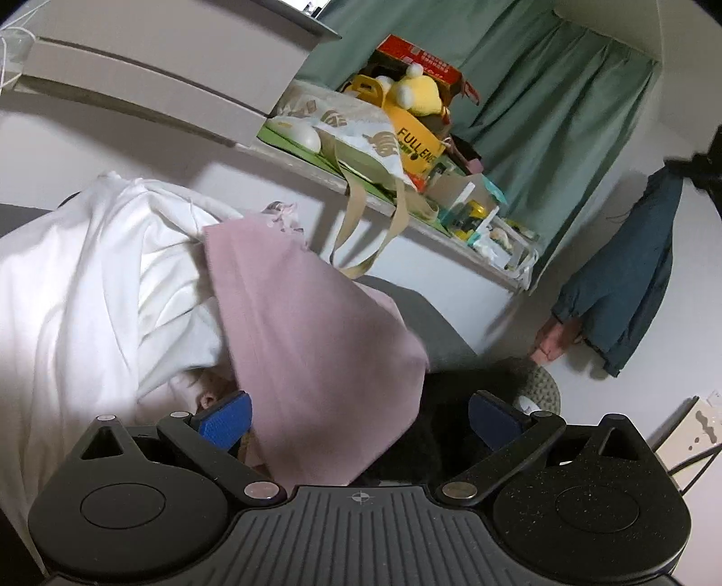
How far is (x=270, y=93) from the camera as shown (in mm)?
255

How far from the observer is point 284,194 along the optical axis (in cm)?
42.2

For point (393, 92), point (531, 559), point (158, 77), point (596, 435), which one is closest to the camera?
point (531, 559)

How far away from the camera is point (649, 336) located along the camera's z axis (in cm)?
114.7

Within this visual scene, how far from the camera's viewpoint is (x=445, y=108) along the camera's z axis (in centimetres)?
86.8

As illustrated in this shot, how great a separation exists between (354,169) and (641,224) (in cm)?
113.8

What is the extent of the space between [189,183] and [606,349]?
140.5 centimetres

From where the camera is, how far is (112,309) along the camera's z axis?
13.1cm

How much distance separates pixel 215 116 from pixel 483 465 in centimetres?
32.3

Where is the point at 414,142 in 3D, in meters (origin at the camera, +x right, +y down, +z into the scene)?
(0.152, -0.474, 0.850)

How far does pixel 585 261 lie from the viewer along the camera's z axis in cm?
129.9

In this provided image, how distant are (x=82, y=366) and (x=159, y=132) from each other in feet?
0.902

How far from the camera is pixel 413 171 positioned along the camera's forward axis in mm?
920

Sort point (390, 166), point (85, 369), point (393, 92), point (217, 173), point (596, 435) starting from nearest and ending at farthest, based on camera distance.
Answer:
1. point (596, 435)
2. point (85, 369)
3. point (217, 173)
4. point (390, 166)
5. point (393, 92)

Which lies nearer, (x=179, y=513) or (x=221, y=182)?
(x=179, y=513)

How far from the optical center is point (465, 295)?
39.35 inches

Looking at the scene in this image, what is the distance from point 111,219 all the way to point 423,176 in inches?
37.08

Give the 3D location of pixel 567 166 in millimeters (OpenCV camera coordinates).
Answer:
(790, -554, 1018)

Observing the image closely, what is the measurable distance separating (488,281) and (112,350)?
3.501 feet

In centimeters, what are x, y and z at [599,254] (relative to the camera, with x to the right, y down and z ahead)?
(87.8, -21.0, 99.2)

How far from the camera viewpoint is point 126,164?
10.68 inches

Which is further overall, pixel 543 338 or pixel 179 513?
pixel 543 338
